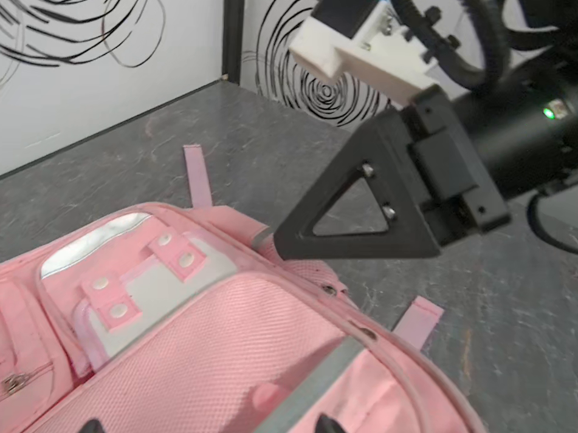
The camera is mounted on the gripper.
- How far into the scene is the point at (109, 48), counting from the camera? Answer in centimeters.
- 59.2 centimeters.
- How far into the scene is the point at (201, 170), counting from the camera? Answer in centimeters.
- 55.6 centimeters.
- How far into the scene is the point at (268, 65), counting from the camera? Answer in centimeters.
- 79.8 centimeters.
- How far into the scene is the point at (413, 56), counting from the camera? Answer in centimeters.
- 23.7 centimeters.
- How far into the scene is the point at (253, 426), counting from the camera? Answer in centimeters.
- 18.9 centimeters.
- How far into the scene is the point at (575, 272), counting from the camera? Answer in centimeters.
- 50.9 centimeters.
